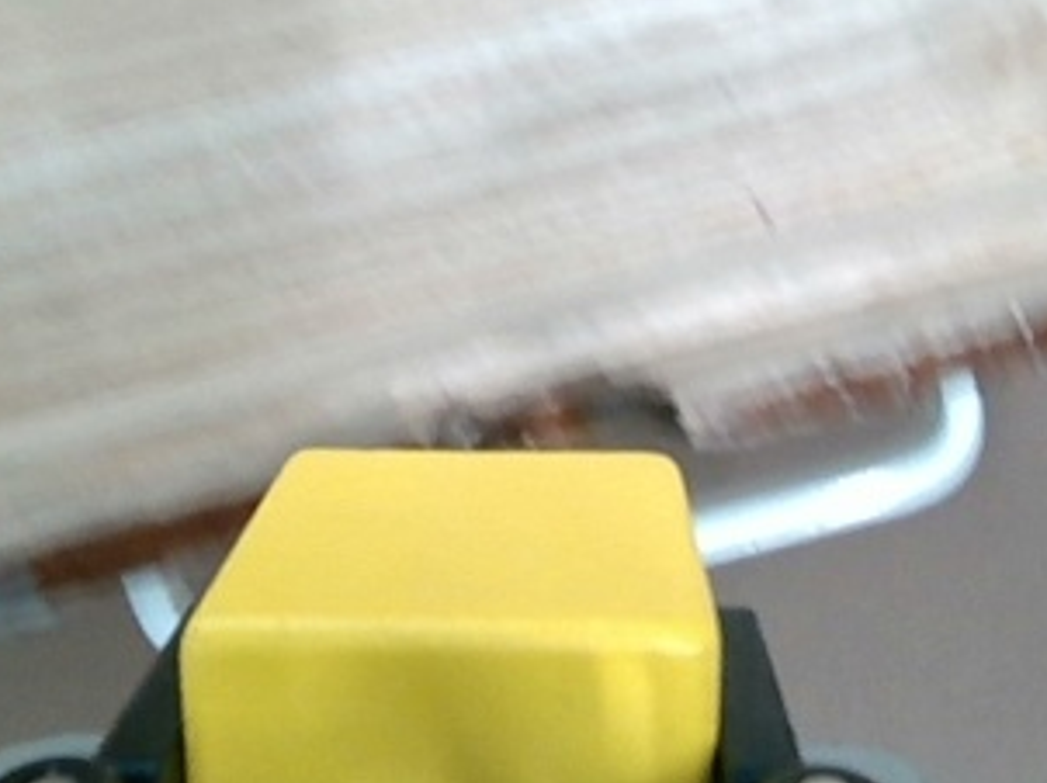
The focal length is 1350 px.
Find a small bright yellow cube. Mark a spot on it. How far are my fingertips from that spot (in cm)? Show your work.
Where the fingertips would meet: at (482, 680), depth ~ 16.4 cm
Small bright yellow cube: at (459, 680), depth ~ 12.3 cm
Ahead = object depth - fingertip depth = 12.3 - 16.4 = -4.1 cm
Right of the fingertips ~ 0.1 cm
Down from the fingertips ~ -1.5 cm
Distance = sqrt(ahead**2 + right**2 + down**2) = sqrt((-4.1)**2 + 0.1**2 + (-1.5)**2) = 4.4 cm
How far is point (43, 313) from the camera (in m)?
0.27
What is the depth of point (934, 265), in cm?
25.3
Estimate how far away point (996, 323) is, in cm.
22.1
